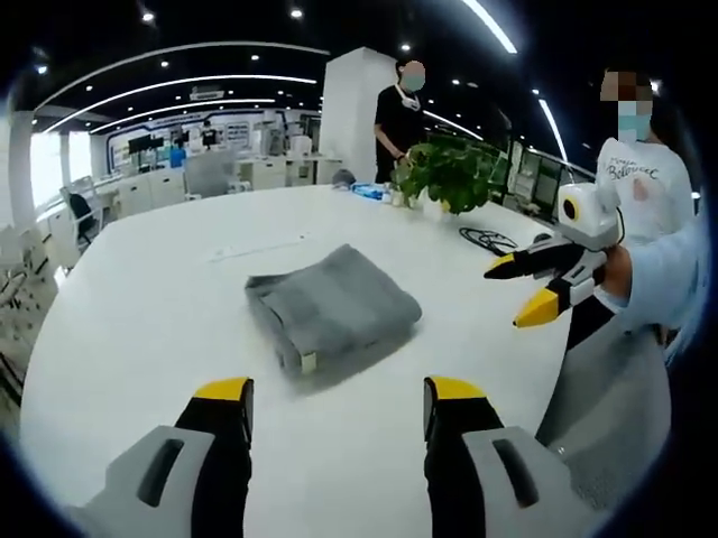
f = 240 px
Prompt: I'd like the distance from the camera to the point at (155, 321). (in mm)
Response: About 263 mm from the camera.

Prompt: Find the distance between the point at (448, 205) and the camera. (in mm)
Response: The camera is 738 mm from the point at (448, 205).

Prompt: Give me the range from the camera to the point at (479, 157). (in mm)
Response: That's 682 mm.

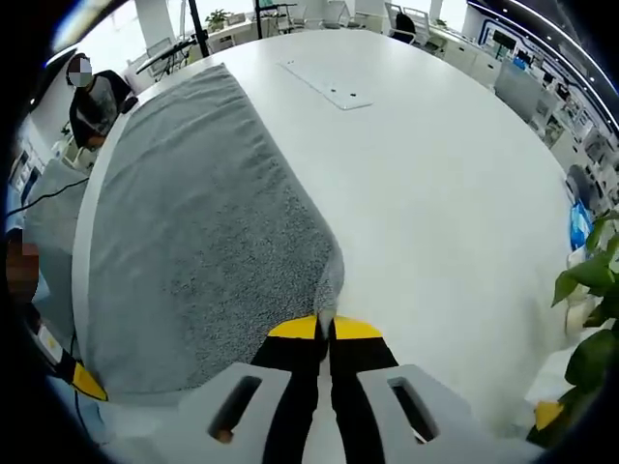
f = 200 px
Prompt: I'd like the distance from the camera to the point at (427, 184). (in mm)
Response: About 193 mm from the camera.

Prompt: Find the distance between the point at (219, 361) and the camera. (in mm)
Response: The camera is 106 mm from the point at (219, 361).

Prompt: Give me the range from the camera to the point at (181, 198). (in mm)
Response: That's 170 mm.

